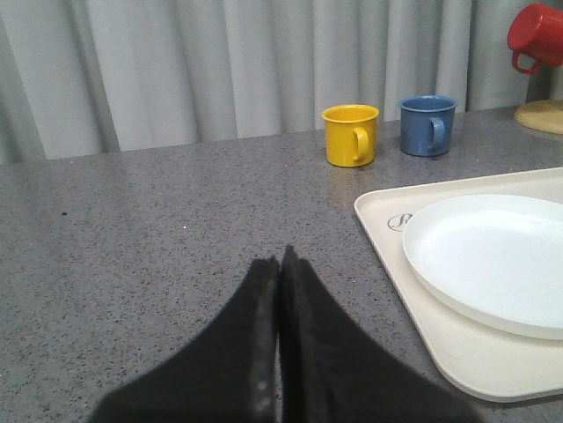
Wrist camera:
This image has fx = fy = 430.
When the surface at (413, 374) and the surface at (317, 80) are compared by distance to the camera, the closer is the surface at (413, 374).
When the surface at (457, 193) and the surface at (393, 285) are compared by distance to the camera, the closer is the surface at (393, 285).
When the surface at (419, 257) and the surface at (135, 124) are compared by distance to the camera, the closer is the surface at (419, 257).
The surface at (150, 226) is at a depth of 48.5 centimeters.
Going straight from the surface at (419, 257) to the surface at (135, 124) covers 51.1 centimeters.
